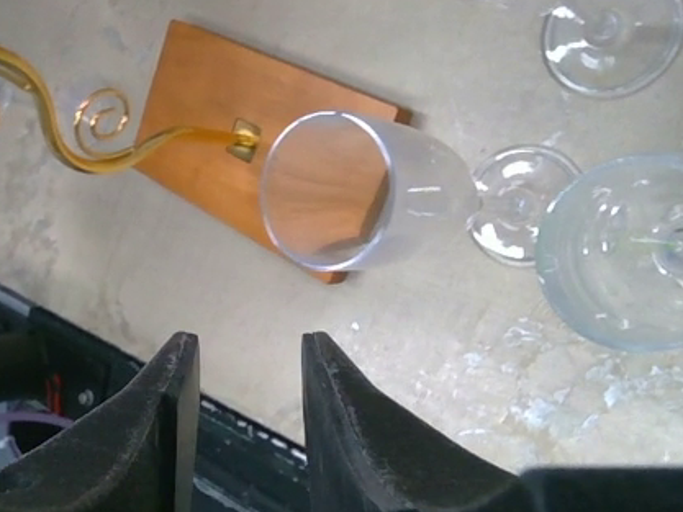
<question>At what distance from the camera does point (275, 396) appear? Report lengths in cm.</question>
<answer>Roughly 51.5cm from the viewpoint.</answer>
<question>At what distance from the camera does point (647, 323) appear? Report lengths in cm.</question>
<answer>Roughly 22.1cm from the viewpoint.</answer>
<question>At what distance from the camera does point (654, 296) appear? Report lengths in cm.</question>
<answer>Roughly 22.2cm from the viewpoint.</answer>
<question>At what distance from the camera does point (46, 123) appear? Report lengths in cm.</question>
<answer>Roughly 36.0cm from the viewpoint.</answer>
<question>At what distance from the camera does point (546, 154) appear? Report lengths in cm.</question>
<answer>Roughly 41.2cm from the viewpoint.</answer>
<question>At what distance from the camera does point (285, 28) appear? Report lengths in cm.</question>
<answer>Roughly 50.1cm from the viewpoint.</answer>
